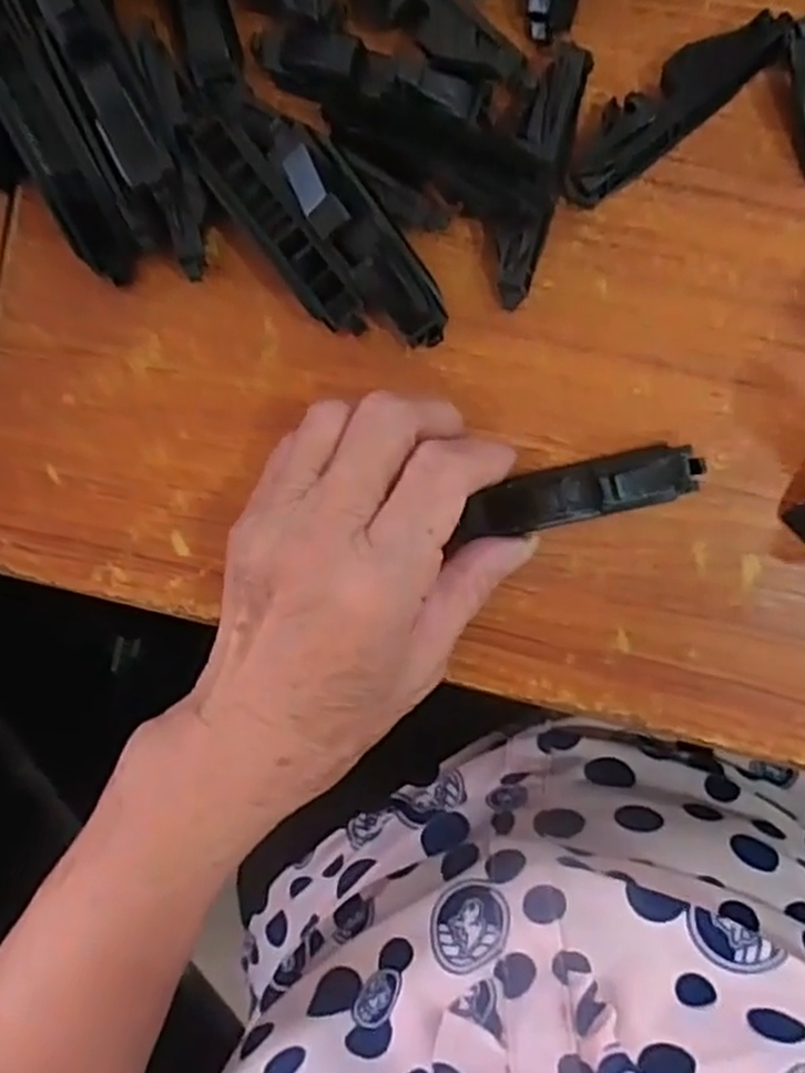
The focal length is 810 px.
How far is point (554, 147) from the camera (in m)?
0.253
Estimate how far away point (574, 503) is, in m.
0.268
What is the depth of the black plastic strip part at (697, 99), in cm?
25.9
